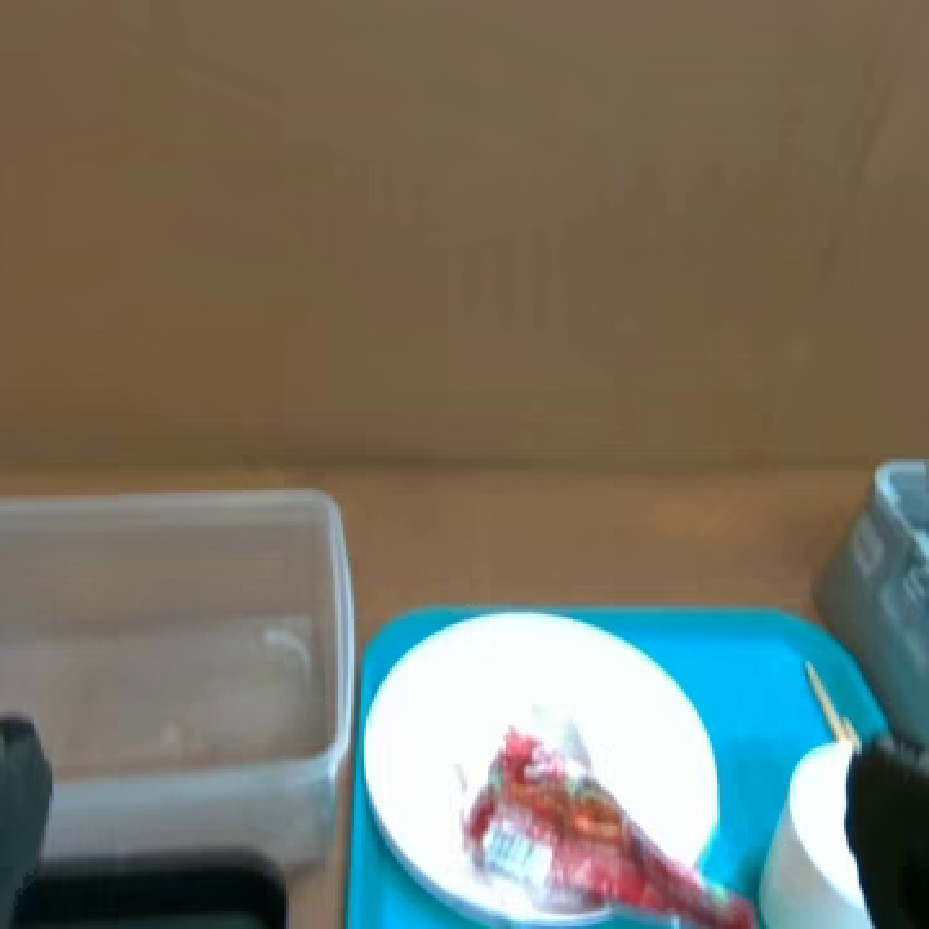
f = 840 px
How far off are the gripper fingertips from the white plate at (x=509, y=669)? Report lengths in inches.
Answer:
~16.5 inches
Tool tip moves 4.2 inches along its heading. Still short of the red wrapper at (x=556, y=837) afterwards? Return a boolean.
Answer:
true
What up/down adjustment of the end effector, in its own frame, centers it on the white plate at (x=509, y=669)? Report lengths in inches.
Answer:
10.2 inches down
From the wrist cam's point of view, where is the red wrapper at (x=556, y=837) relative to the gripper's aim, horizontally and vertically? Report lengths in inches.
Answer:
1.9 inches right, then 9.9 inches down
